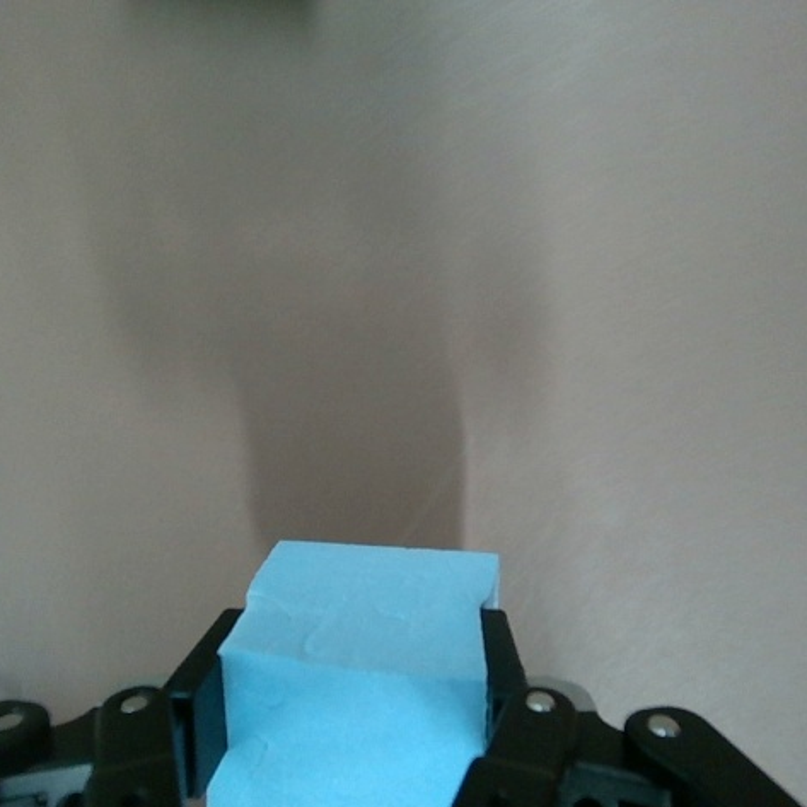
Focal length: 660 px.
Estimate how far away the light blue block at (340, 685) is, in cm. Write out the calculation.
True span: about 5.3 cm
Endpoints: (224, 678), (485, 694)
Apparent span = sqrt((485 - 224)^2 + (694 - 678)^2) = 261 px
Depth = focal length * true span / apparent span = 660 * 5.3 / 261 = 13.4 cm
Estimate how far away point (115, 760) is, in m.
0.093
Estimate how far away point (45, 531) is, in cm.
24.8
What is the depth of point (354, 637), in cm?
13.7
